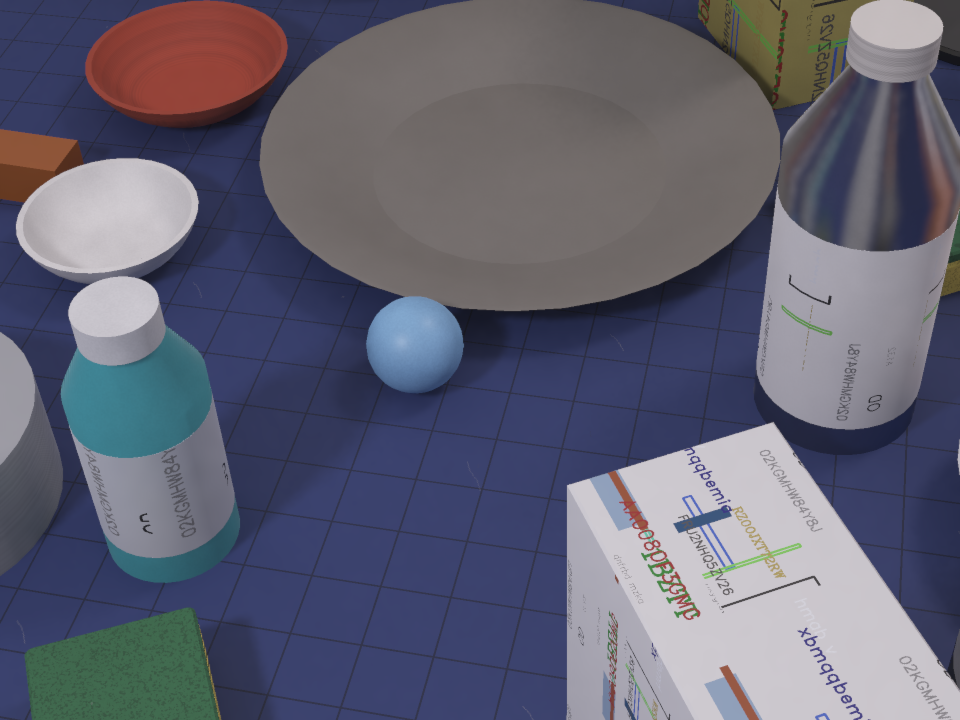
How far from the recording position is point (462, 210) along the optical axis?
0.74 m

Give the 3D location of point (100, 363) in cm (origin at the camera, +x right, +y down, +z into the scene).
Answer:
(-12.6, 0.1, 52.8)

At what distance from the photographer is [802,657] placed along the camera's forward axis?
37.0 cm

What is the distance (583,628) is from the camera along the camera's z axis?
1.431 feet

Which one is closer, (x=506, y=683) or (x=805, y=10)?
(x=506, y=683)

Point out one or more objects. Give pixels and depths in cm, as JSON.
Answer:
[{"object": "bottle", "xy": [147, 435], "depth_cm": 53.8}, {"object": "bowl", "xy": [187, 62], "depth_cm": 83.4}]

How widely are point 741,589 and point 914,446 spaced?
26.7 centimetres

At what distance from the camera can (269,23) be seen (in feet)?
2.68

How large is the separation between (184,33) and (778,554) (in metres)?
0.55

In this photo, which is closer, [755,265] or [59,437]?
[59,437]

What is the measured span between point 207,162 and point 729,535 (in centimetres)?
45.1

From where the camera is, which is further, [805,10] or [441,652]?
[805,10]

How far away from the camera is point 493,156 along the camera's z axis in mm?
766

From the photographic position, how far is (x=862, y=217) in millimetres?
543

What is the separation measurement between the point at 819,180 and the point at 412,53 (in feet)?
1.05

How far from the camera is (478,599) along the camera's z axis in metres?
0.58

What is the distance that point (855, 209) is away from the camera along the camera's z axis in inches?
21.31

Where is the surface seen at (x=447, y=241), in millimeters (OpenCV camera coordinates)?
(-15, -54, 722)
